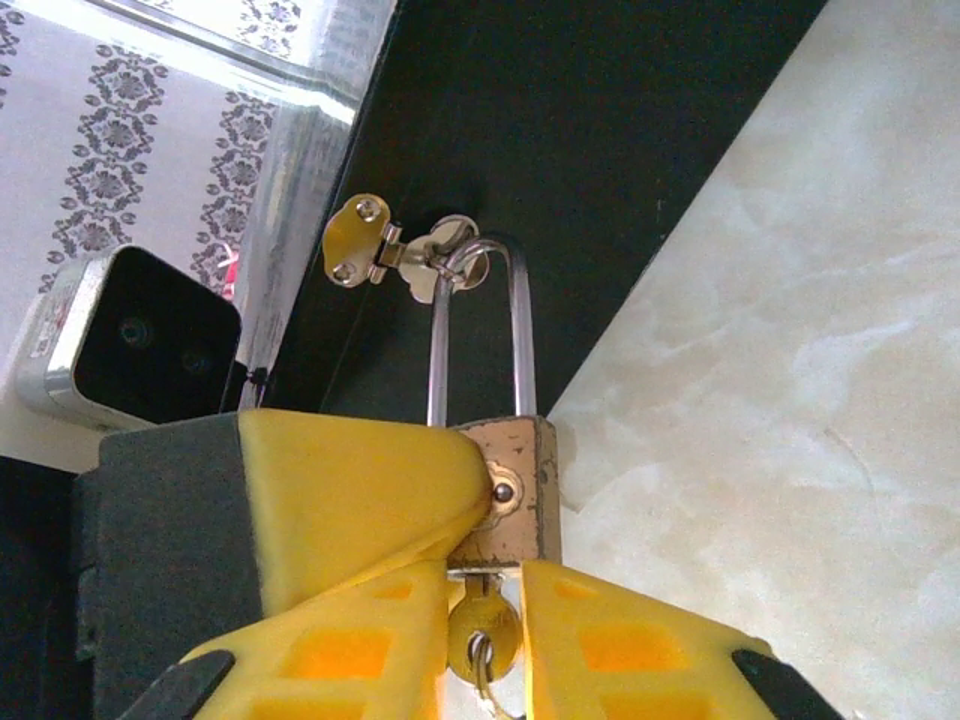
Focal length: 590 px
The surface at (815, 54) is 0 millimeters above the work surface.
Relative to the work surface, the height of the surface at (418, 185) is 69 millimeters.
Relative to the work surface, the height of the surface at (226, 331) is 95 millimeters.
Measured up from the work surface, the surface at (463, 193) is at 59 millimeters.
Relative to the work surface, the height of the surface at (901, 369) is 0 millimeters.
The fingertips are 60 millimeters off the work surface.
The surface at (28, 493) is 128 millimeters above the work surface.
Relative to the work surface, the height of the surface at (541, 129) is 48 millimeters.
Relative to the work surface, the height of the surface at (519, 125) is 54 millimeters.
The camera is 110 millimeters above the work surface.
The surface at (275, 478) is 93 millimeters above the work surface.
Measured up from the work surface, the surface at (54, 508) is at 124 millimeters.
